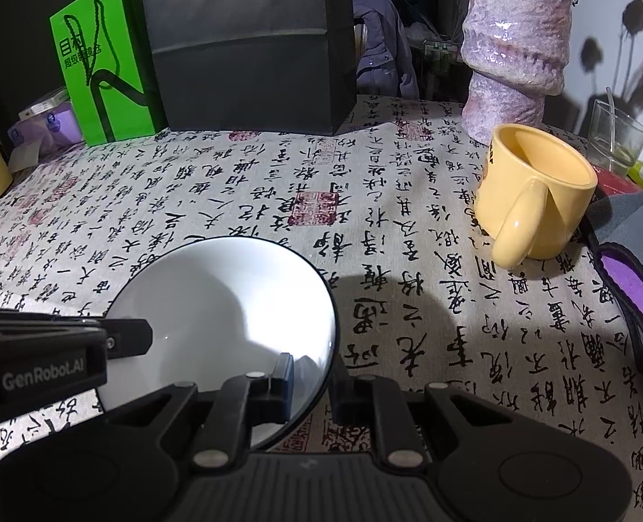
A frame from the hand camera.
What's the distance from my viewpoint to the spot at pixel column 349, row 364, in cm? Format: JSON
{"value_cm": 18.6}
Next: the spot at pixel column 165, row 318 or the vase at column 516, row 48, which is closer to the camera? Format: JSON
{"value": "spot at pixel column 165, row 318"}
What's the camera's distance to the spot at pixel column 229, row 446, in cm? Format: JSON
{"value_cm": 5.7}
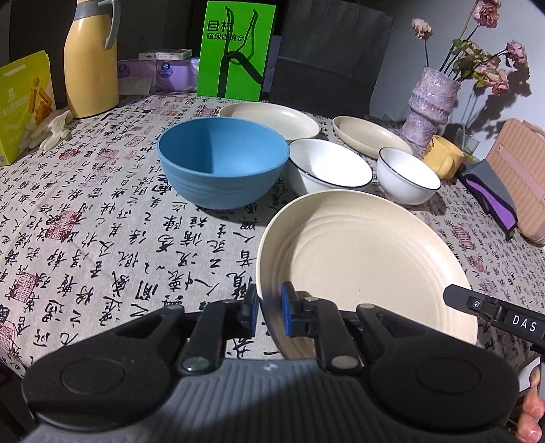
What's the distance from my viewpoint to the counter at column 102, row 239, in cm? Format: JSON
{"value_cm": 23.5}
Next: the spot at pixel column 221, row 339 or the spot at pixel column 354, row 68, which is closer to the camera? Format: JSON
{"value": "spot at pixel column 221, row 339"}
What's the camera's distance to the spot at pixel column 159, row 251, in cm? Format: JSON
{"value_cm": 24.3}
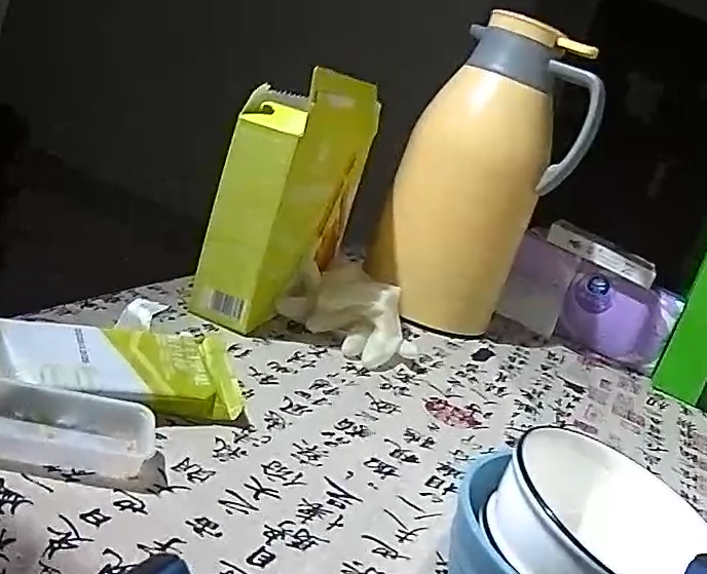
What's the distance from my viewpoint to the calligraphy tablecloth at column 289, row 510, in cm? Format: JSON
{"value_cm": 37.8}
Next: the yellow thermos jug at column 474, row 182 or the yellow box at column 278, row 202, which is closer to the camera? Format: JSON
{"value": "yellow box"}
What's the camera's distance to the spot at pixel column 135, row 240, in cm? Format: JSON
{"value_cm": 316.0}
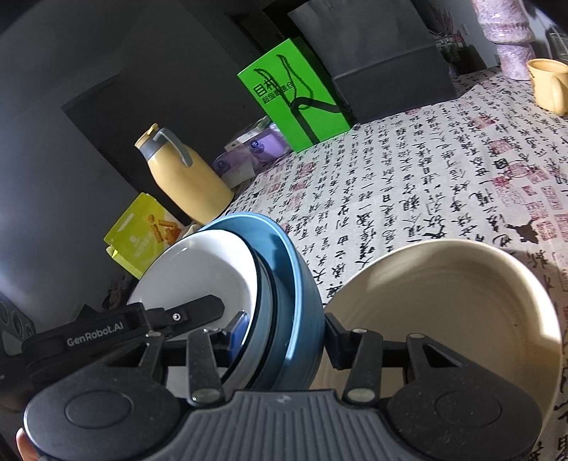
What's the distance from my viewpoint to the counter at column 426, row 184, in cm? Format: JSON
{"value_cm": 31.5}
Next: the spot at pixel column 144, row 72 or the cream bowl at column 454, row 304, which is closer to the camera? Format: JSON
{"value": "cream bowl at column 454, row 304"}
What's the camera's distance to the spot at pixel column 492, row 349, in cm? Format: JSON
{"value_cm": 13.9}
